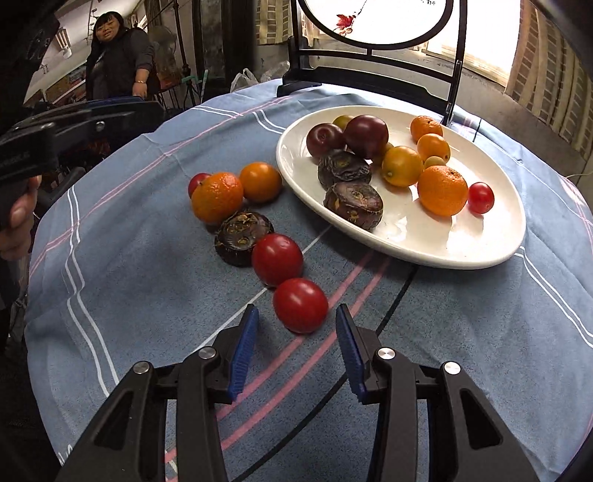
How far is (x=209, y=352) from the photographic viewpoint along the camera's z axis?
0.247 feet

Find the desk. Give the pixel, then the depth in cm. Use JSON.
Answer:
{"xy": [463, 334], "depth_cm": 10.8}

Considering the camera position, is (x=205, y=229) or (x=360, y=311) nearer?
(x=360, y=311)

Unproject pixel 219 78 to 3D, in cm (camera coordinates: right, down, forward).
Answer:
(-56.2, -123.6, 120.0)

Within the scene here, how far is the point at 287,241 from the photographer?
13.1 centimetres

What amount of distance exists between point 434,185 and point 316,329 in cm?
13.7

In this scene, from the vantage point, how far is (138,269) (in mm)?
152

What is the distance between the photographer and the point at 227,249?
142mm

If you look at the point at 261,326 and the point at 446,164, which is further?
the point at 446,164

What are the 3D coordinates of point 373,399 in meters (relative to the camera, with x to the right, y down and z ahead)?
(0.026, 0.050, 0.063)

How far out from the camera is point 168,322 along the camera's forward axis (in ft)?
0.415

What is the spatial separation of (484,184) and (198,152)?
1.036ft

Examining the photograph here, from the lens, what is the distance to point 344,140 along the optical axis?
179 mm

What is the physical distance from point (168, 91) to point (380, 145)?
10.569ft

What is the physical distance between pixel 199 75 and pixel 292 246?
200.6 centimetres

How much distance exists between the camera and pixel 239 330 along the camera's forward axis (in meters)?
0.095

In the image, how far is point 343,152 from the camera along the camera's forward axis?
180 mm

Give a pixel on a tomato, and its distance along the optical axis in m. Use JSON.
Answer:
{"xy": [300, 305], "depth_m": 0.112}

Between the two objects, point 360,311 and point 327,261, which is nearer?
point 360,311
